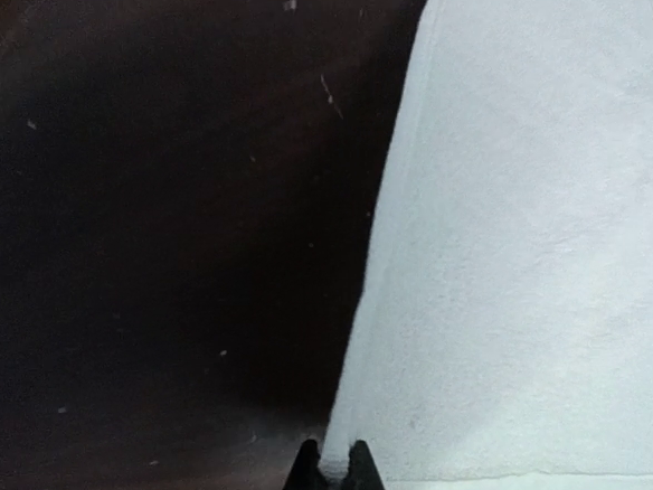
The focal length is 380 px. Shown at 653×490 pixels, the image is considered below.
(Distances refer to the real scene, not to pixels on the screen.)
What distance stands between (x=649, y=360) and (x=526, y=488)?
0.09 meters

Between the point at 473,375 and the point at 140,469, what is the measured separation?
14.4cm

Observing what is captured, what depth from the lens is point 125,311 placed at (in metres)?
0.13

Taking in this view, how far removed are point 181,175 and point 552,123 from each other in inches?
5.74

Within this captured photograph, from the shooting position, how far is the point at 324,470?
0.246ft

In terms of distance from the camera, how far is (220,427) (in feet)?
0.42

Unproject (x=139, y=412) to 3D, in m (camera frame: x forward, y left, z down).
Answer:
(0.128, 0.075, 0.066)

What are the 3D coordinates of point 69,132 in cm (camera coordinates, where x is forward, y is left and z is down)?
(12.5, 10.5, -4.7)

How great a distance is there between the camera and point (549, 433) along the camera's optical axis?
13.1cm

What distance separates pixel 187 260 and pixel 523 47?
15.9 cm

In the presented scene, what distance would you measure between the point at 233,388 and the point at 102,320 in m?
0.06

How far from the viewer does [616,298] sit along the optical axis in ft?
0.43

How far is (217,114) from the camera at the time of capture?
12.7 centimetres

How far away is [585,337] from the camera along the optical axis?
132 millimetres

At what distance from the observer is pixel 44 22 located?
0.12 m

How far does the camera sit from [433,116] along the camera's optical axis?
0.420 ft

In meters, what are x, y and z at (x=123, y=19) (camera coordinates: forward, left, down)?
(0.125, 0.086, -0.096)

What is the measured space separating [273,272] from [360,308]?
0.03 metres
